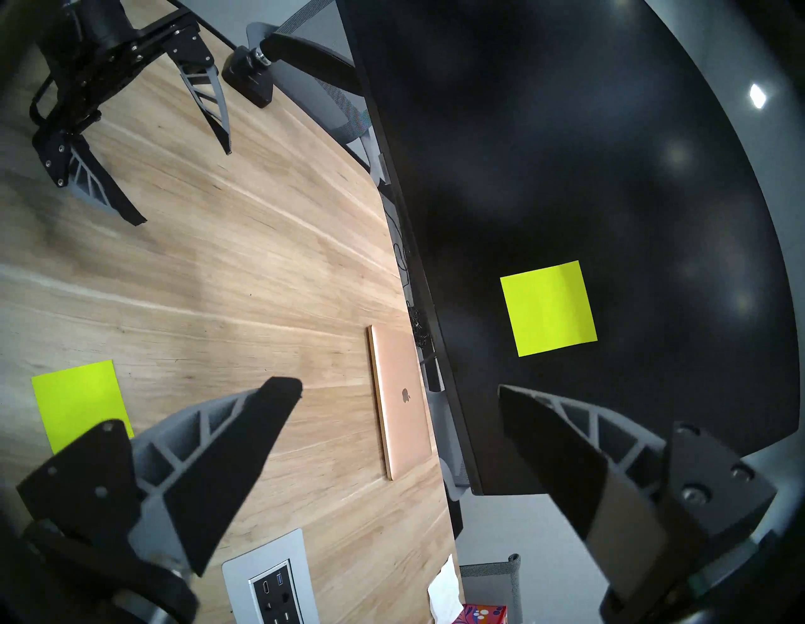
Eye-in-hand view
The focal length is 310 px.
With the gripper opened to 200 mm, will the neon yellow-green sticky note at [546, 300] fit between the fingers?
Yep
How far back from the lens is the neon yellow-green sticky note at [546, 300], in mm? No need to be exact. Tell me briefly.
Roughly 288 mm from the viewpoint.
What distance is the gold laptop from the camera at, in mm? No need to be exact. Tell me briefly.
Approximately 679 mm.
